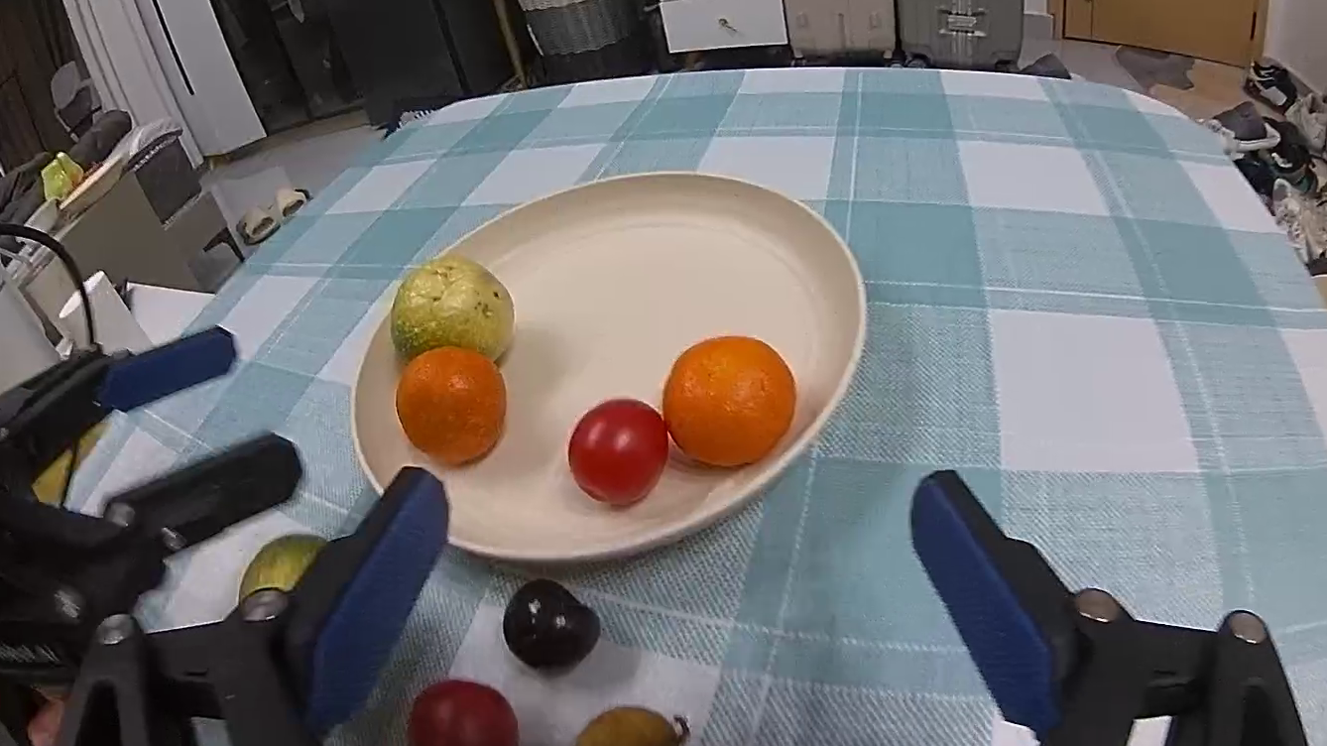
**For an observer way out past the green-yellow fruit located at (x=451, y=308) and the dark plum, facing the camera, which would be the foreground object, the dark plum or the green-yellow fruit located at (x=451, y=308)?**
The green-yellow fruit.

**Which thirds line could the green-yellow fruit located at (x=451, y=308) reach without crossing the centre of the frame: left or right?**
Left.

**Would the green-yellow fruit located at (x=451, y=308) need a longer hook than the dark plum to pull it in to the camera?**
Yes.

**Which side of the image, right or left, is farther from the green fruit located at (x=279, y=568)?**
Right.

**Which is nearer to bumping into the bottom border of the picture: the small red fruit located at (x=617, y=449) or the green fruit located at (x=279, y=568)?**
The green fruit.

